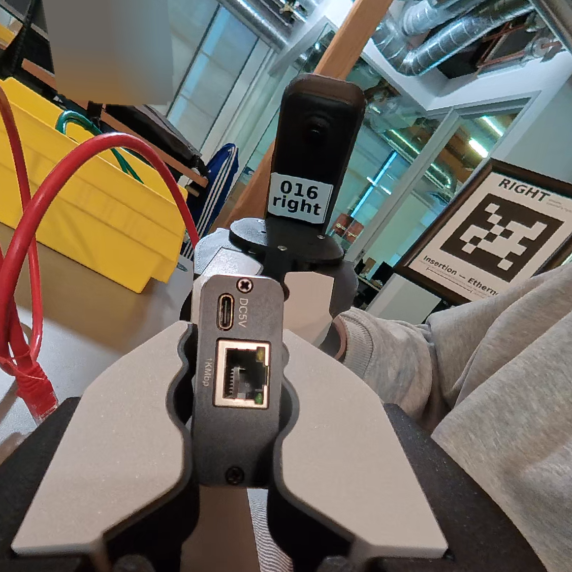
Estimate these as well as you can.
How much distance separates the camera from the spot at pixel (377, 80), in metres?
It's about 5.371m away.
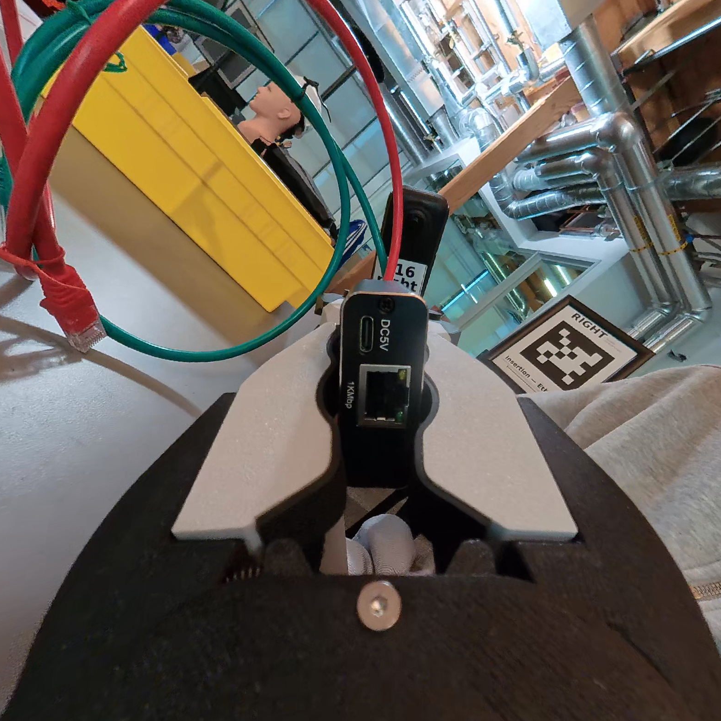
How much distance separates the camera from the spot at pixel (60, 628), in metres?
It's about 0.055m away.
